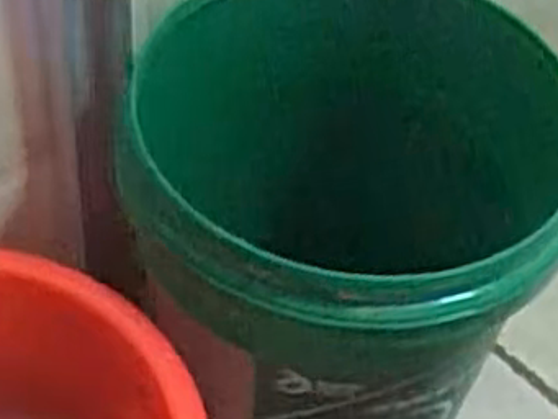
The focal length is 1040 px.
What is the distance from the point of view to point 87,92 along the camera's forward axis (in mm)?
809

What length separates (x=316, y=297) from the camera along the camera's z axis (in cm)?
62.8

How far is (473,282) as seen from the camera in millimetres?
624

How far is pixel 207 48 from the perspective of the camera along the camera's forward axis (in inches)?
33.04

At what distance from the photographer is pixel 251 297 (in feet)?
2.114

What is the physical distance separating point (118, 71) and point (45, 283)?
18.7 centimetres

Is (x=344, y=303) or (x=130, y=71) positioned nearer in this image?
(x=344, y=303)

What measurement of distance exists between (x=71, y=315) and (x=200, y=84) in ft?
0.895

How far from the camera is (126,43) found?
758 millimetres

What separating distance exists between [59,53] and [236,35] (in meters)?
0.140

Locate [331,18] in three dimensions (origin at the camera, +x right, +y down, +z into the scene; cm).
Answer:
(4.0, -14.6, 80.4)

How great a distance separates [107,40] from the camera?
0.760 metres

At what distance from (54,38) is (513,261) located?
0.377m

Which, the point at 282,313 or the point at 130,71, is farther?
the point at 130,71

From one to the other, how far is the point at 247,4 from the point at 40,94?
18.2 centimetres

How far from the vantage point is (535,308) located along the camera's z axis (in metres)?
1.046

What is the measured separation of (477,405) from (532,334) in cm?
9.8

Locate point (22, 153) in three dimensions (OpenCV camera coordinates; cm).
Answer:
(-21.6, -4.8, 86.3)

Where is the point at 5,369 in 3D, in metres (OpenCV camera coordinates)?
(-0.194, 0.114, 0.730)

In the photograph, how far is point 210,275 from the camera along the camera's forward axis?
645 mm
